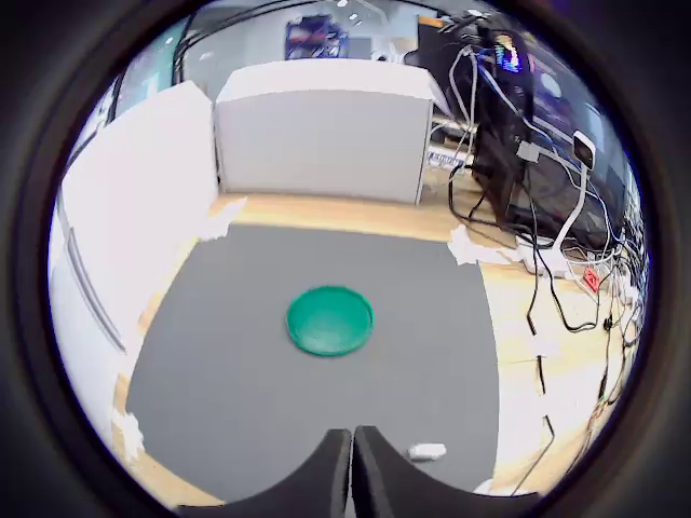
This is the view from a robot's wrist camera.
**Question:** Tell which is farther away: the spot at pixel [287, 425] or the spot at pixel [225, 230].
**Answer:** the spot at pixel [225, 230]

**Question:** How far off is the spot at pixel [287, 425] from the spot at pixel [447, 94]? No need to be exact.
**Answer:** 21 inches

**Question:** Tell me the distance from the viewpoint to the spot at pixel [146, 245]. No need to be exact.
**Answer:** 12 inches

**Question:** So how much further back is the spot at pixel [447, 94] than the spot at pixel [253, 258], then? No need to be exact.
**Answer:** 2 inches

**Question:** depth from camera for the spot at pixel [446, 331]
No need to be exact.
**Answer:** 12 inches

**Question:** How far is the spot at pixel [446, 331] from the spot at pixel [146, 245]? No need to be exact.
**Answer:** 14 inches

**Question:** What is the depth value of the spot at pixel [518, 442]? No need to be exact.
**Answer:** 7 inches

